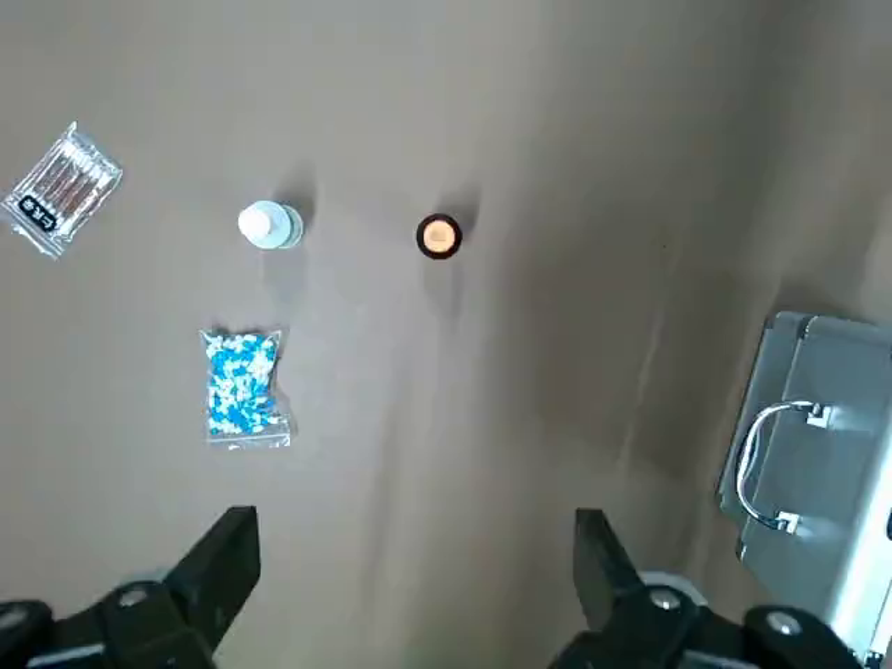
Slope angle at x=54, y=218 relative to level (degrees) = 0°
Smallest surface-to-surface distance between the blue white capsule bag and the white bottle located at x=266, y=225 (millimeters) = 98 millimeters
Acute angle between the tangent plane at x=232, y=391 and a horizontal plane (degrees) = 5°
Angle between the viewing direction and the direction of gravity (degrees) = 9°
